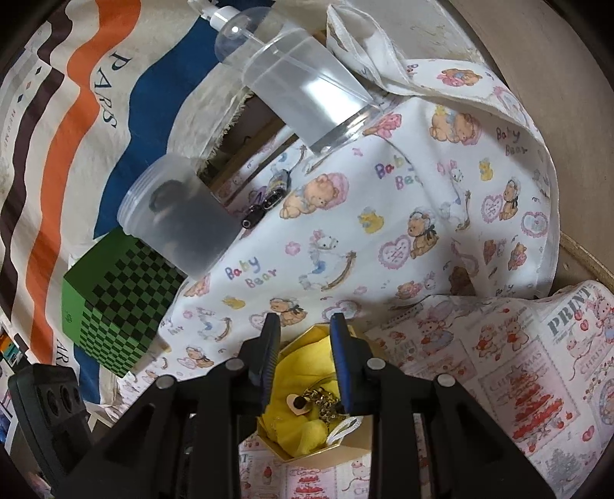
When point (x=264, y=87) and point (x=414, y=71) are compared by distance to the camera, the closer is point (x=414, y=71).
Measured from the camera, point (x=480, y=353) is five inches away.
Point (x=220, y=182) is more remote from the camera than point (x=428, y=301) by three inches.
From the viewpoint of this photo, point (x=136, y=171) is nine inches away.
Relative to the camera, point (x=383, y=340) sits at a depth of eight inches.
